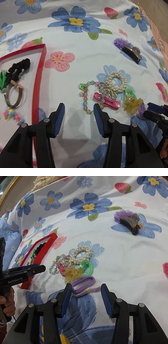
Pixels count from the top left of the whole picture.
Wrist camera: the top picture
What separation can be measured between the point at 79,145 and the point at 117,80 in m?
0.170

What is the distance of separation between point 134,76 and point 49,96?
238 mm

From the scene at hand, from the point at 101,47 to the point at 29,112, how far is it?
0.927 ft

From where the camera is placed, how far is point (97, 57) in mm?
222

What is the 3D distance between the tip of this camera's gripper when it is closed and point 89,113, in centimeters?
2.8

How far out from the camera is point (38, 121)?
11.4 cm

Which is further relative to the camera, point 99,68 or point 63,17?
point 63,17

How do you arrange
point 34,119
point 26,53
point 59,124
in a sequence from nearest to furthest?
point 59,124 → point 34,119 → point 26,53

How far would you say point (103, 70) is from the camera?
20.1 centimetres

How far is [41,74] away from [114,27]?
52.1 centimetres

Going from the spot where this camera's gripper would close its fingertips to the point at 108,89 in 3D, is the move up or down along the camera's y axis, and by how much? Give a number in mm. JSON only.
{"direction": "up", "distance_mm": 24}

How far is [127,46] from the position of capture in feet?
0.868

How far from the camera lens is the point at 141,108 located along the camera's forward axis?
13.6cm

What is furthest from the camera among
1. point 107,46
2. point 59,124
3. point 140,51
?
point 140,51

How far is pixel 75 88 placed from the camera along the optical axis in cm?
16.4

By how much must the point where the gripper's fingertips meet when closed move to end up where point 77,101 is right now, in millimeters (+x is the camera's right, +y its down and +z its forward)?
(-3, -2, 20)

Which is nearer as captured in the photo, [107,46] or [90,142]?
[90,142]

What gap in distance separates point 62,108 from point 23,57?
0.222 meters

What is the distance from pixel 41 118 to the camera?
0.119 m

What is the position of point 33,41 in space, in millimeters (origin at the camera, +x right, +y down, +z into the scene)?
(-183, -158, 217)

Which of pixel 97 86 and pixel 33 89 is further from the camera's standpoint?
pixel 97 86

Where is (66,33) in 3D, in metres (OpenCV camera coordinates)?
(-0.065, -0.201, 0.265)

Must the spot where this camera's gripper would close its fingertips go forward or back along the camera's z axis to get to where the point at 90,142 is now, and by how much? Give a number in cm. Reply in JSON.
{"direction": "back", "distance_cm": 2.1}

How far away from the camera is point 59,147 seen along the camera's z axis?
0.097 metres

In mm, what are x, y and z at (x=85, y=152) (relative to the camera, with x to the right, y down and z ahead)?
(4, 113, 97)

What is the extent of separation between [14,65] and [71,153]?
248 mm

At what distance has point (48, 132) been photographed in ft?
0.198
